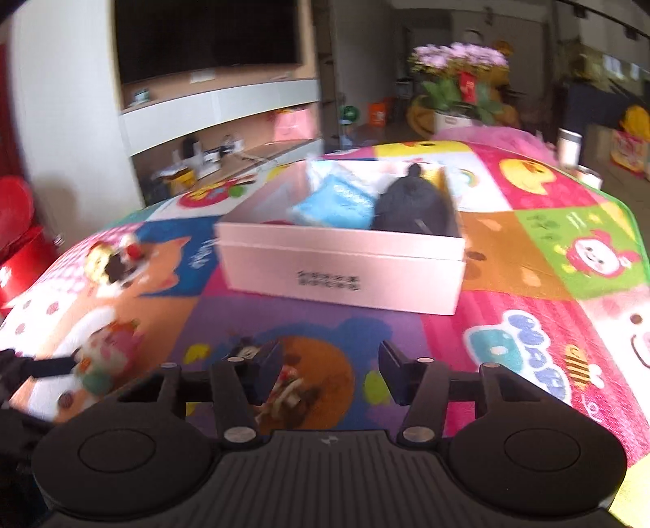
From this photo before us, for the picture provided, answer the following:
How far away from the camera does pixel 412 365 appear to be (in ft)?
0.314

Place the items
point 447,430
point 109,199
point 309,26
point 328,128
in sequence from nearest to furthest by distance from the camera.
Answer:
point 447,430 < point 109,199 < point 309,26 < point 328,128

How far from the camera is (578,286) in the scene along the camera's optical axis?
265mm

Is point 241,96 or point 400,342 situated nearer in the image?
point 400,342

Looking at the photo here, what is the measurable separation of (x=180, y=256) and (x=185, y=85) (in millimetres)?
1517

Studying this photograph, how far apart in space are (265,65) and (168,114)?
0.964 m

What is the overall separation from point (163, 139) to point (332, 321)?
138.1cm

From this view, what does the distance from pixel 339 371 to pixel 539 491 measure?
0.547 ft

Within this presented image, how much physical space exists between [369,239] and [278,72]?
2.268m

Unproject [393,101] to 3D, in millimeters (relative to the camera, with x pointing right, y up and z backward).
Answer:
(1068, 2919, -4456)

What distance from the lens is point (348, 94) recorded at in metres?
3.336

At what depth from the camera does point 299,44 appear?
1.903 m

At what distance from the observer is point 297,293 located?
25.3cm

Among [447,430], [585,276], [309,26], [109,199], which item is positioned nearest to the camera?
[447,430]

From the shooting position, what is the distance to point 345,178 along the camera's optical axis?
0.952 feet

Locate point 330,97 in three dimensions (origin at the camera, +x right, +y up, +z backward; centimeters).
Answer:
(0.9, 158.7, -240.3)

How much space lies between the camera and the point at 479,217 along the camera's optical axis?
0.392m

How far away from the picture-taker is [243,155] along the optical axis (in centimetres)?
189.0

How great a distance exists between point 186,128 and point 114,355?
1.444 m

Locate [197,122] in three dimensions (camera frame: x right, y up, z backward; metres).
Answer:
(-0.675, 0.774, -1.298)

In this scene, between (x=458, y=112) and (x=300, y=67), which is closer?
(x=458, y=112)

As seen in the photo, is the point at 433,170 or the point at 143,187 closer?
the point at 433,170

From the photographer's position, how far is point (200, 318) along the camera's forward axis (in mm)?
246
